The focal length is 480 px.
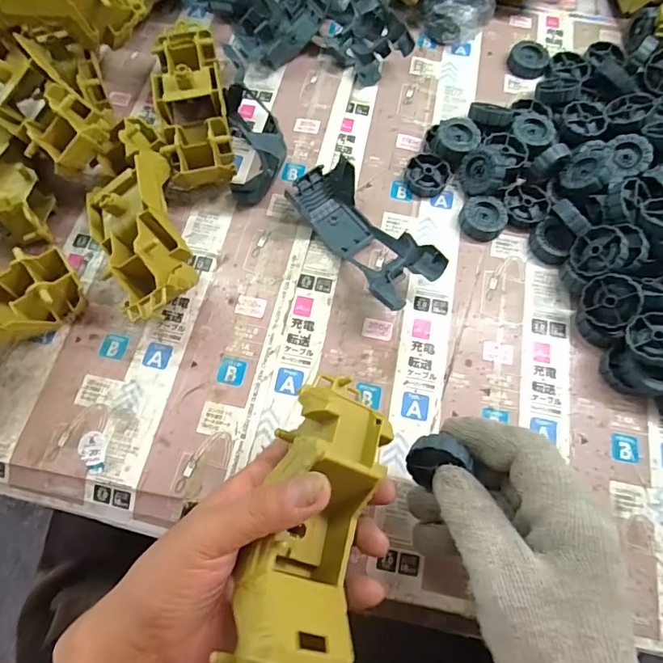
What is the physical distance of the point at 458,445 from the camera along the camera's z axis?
0.27 m

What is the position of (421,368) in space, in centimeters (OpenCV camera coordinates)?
(6.9, 2.8, 36.6)

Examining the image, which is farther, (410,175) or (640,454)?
(410,175)

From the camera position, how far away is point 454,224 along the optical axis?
415mm

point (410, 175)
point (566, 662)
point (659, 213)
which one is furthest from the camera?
point (410, 175)

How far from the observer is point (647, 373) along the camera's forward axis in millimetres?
354

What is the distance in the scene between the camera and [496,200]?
0.41m

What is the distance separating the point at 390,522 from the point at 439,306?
169mm

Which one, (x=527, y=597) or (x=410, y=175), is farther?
(x=410, y=175)

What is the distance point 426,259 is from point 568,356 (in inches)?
5.35

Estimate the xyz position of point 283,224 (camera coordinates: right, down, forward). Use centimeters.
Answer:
(-4.1, -9.2, 40.9)

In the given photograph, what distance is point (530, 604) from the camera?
21.2cm

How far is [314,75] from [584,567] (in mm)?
461

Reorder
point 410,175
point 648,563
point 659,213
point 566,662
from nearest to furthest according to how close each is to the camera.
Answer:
point 566,662, point 648,563, point 659,213, point 410,175

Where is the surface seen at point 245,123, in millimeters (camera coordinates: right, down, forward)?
(-80, -193, 443)

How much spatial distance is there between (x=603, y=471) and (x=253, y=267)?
12.05 inches

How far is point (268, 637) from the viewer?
20.8 cm

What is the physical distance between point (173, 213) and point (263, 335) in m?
0.14

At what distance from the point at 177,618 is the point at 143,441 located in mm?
145

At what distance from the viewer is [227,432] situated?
1.131ft

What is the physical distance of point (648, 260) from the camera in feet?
1.19

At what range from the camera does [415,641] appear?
0.37 metres
